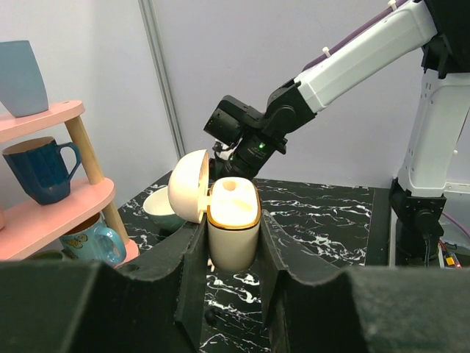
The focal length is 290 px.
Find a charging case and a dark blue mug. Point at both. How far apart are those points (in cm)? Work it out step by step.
Charging case: pixel (230, 204), depth ≈ 12.5 cm
Dark blue mug: pixel (34, 159), depth ≈ 48.9 cm
Gap in the image plane ≈ 34.8 cm
Depth gap = 48.9 - 12.5 = 36.4 cm
Straight-line distance = √(gap in the image plane² + depth gap²) = √(34.8² + 36.4²) = 50.4 cm
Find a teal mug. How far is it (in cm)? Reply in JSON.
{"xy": [90, 240], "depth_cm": 54.4}
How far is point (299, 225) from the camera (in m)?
0.69
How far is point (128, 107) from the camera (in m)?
0.88
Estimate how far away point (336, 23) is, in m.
0.70
